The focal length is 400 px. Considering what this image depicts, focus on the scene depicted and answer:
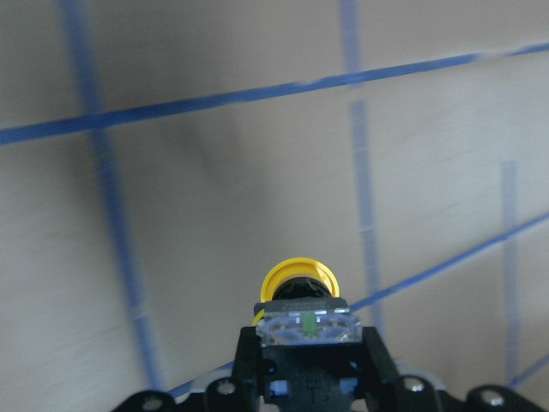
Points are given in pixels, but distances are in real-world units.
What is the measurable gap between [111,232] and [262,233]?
133mm

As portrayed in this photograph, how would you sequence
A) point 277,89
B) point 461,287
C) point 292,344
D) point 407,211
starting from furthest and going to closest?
point 461,287
point 407,211
point 277,89
point 292,344

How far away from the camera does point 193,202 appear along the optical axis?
34.2 centimetres

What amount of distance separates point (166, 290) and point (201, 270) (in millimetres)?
33

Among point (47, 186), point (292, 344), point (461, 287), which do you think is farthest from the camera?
point (461, 287)

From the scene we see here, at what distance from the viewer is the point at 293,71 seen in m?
0.369

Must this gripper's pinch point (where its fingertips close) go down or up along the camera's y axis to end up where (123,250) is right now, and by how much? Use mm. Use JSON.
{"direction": "up", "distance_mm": 23}

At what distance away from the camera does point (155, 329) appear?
1.120ft

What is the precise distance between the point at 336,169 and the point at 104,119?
221 millimetres

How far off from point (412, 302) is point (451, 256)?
0.082m

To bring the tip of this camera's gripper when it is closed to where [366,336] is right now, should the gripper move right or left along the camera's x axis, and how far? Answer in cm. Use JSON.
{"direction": "right", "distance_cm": 2.0}

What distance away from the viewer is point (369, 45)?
0.404 meters

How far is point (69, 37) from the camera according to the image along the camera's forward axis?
284mm

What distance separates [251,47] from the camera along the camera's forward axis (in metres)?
0.347

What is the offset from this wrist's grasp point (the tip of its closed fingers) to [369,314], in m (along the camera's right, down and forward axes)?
(0.093, 0.065, 0.294)

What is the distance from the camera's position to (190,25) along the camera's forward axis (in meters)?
0.321

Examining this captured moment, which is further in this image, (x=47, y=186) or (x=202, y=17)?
(x=202, y=17)

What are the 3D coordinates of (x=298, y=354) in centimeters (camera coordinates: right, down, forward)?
(0.7, 4.7, 12.8)

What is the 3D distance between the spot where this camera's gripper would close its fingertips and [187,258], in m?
0.207

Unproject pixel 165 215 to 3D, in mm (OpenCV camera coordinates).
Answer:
(-93, 7, 333)

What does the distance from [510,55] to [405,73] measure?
183 mm

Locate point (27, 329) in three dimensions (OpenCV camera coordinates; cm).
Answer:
(-18.6, 9.1, 29.6)

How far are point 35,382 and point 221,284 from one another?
0.161 meters

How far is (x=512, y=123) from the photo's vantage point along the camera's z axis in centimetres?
52.7

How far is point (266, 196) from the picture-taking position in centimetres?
37.4

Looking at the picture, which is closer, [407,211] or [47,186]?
[47,186]
